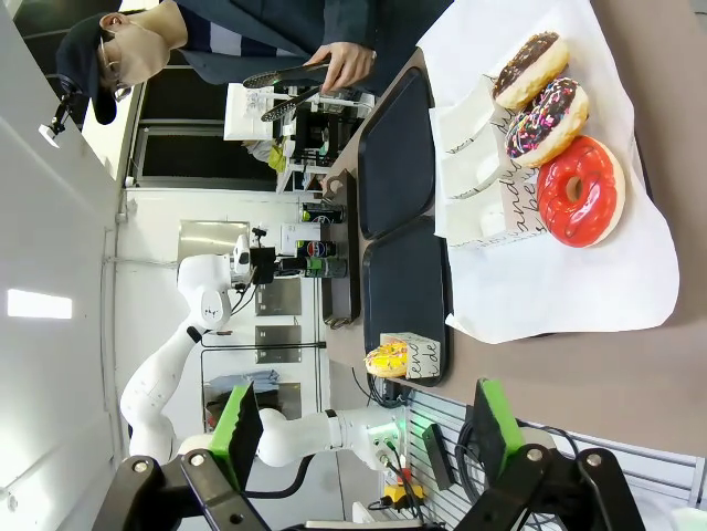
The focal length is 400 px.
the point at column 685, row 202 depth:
0.2 m
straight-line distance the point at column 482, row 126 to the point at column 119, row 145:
3.7 m
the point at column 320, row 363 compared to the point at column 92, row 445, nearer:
the point at column 92, row 445
